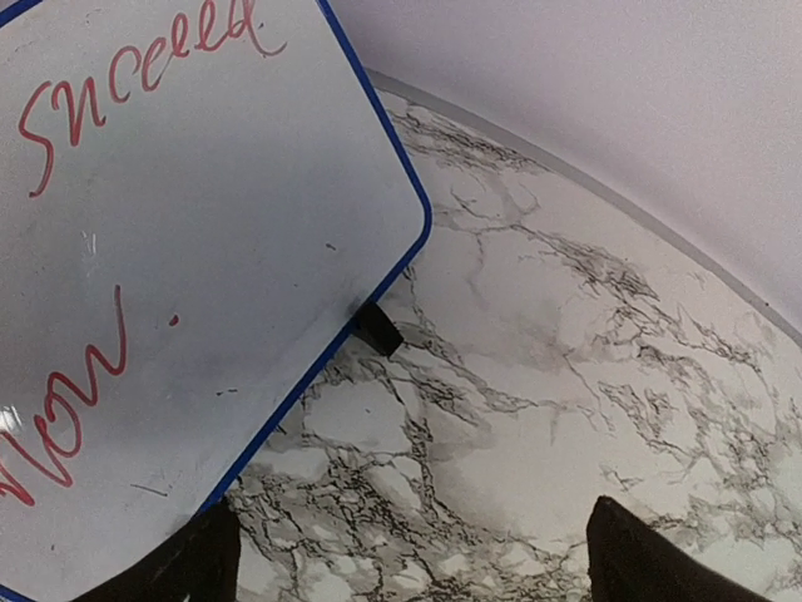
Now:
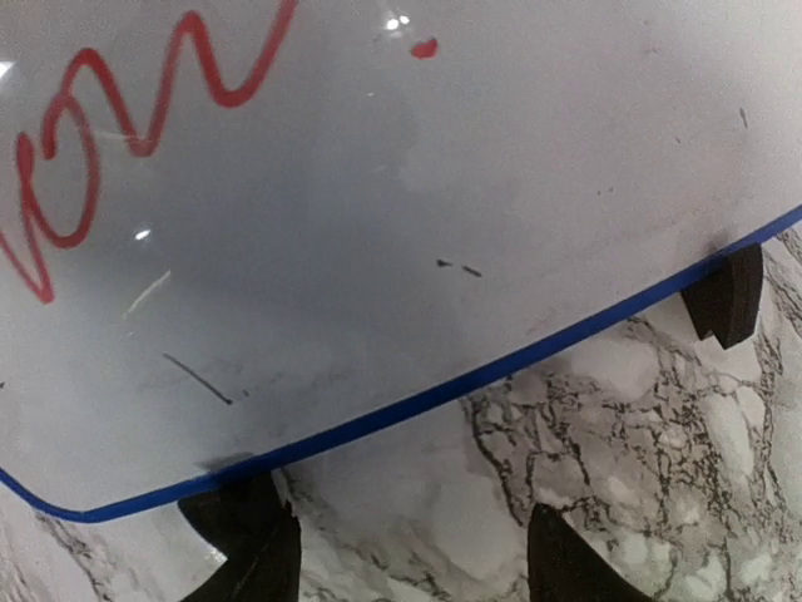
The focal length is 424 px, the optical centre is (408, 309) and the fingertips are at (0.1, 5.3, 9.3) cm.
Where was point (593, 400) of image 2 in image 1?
[290, 486]
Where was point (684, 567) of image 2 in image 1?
[388, 571]
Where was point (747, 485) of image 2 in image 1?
[420, 515]
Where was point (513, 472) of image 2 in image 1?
[256, 532]
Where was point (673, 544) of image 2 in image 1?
[373, 558]
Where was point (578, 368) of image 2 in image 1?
[277, 470]
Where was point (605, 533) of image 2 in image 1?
[322, 558]
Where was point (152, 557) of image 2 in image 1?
out of view
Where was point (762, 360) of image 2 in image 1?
[411, 436]
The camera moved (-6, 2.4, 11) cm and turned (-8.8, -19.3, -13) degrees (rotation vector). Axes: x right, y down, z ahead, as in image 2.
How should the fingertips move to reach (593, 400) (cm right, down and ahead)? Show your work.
In image 1: (290, 486)
Lens distortion: too large to triangulate
Depth by eye ≈ 11.6 cm
Right of the camera ≈ 5.5 cm
Down from the camera ≈ 2.7 cm
Offset = (right, down, depth) - fingertips = (5.5, 2.7, 11.6) - (0.1, 5.3, 9.3) = (5.4, -2.6, 2.3) cm
Is that point where the fingertips would close? no
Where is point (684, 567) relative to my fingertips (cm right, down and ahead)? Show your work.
In image 1: (388, 571)
Lens distortion: too large to triangulate
Depth by eye ≈ 10.0 cm
Right of the camera ≈ 9.0 cm
Down from the camera ≈ 8.4 cm
Offset = (right, down, depth) - fingertips = (9.0, 8.4, 10.0) - (0.1, 5.3, 9.3) = (8.9, 3.1, 0.7) cm
Is that point where the fingertips would close? no
